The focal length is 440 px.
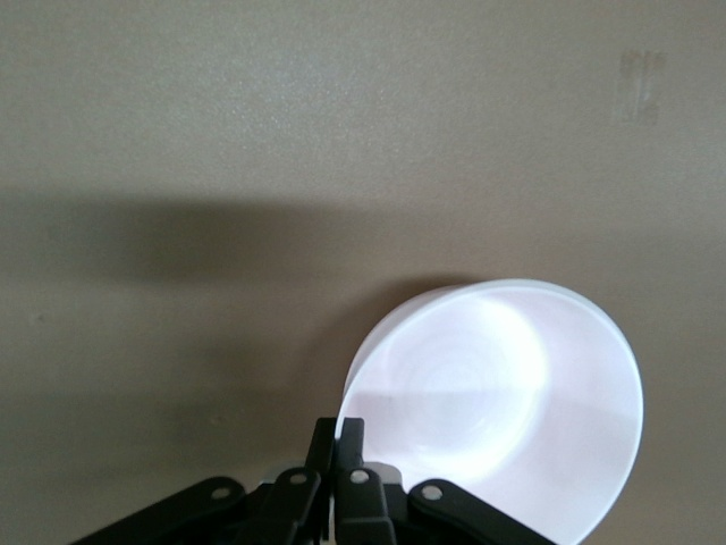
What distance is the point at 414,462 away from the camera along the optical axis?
7.84 inches

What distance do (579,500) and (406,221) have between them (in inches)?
5.17

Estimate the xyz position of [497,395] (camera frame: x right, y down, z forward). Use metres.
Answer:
(0.060, 0.054, 0.201)

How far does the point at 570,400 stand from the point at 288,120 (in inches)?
6.40

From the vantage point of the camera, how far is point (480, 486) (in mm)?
199

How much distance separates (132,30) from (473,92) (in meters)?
0.125

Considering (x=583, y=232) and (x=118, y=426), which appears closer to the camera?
(x=118, y=426)

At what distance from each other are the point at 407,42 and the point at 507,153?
60mm

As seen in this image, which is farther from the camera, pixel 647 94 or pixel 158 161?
pixel 647 94

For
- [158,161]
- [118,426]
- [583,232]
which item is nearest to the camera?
[158,161]

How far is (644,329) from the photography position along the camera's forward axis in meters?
0.221

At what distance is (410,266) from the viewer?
0.187 metres

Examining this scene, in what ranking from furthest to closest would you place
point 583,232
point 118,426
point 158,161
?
point 583,232 → point 118,426 → point 158,161

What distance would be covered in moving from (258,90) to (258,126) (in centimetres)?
1.3

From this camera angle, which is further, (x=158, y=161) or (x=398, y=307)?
(x=398, y=307)

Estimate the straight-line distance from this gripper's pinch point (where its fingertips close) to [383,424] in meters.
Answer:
0.035

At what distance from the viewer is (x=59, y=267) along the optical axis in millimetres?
159

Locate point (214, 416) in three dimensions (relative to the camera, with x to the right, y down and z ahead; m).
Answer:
(-0.064, 0.059, 0.186)

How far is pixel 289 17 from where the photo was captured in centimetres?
15.5

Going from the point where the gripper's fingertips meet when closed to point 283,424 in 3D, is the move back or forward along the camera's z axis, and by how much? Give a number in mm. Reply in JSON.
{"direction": "forward", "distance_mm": 29}

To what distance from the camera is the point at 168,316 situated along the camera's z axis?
171 millimetres

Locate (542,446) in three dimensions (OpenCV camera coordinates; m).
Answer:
(0.078, 0.075, 0.193)

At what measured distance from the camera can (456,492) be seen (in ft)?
0.362

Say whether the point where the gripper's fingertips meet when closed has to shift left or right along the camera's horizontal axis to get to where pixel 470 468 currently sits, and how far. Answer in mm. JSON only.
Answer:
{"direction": "right", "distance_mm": 58}

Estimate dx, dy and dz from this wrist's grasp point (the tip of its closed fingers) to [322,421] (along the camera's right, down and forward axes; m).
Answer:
(-0.005, -0.011, -0.008)

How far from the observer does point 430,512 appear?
0.102 metres

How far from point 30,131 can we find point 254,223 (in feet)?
0.259
